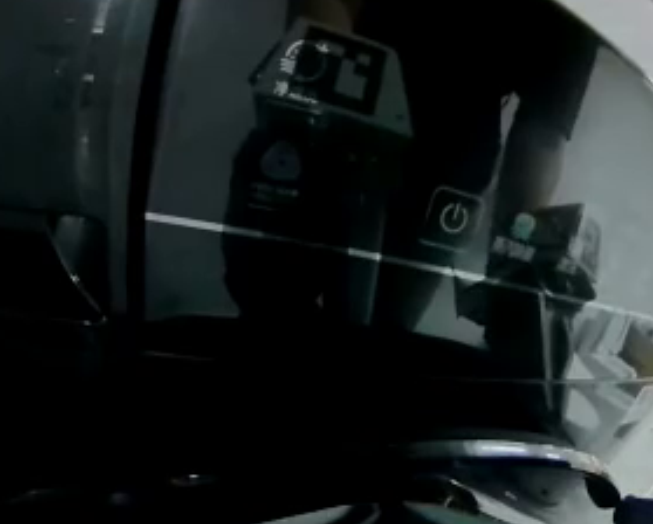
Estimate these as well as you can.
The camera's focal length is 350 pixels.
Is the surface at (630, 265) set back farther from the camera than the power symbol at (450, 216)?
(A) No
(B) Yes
B
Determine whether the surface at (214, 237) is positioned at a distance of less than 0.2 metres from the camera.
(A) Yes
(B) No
A
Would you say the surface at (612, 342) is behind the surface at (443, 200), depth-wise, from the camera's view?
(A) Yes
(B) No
A
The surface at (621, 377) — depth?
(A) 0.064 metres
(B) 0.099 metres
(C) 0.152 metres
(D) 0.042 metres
C
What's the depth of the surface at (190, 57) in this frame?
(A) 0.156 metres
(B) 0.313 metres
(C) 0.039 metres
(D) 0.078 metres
D
